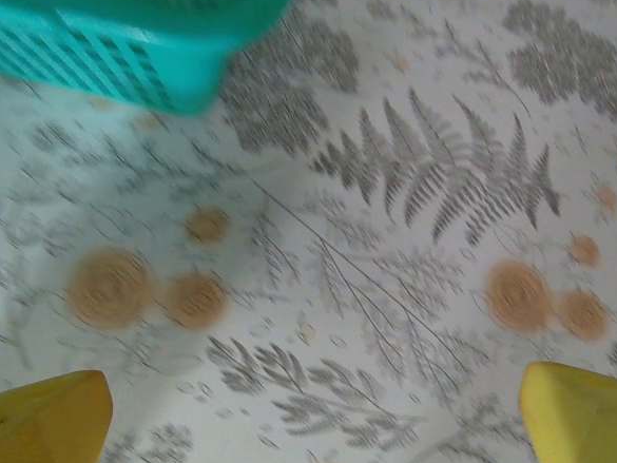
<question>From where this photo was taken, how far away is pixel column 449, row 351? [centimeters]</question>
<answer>The range from the camera to pixel column 449, row 351 is 21.3 centimeters.</answer>
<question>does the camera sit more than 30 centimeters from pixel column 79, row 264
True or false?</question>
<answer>false</answer>
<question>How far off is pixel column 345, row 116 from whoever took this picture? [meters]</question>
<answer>Seen from the camera, pixel column 345, row 116 lies at a depth of 0.246 meters.</answer>
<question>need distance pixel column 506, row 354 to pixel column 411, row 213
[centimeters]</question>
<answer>A string stretched from pixel column 506, row 354 to pixel column 411, row 213 would measure 9.1 centimeters.</answer>
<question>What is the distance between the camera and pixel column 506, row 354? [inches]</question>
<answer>From where the picture was taken, pixel column 506, row 354 is about 8.6 inches away.</answer>
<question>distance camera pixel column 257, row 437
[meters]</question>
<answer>From the lens, pixel column 257, row 437 is about 0.186 meters away.</answer>
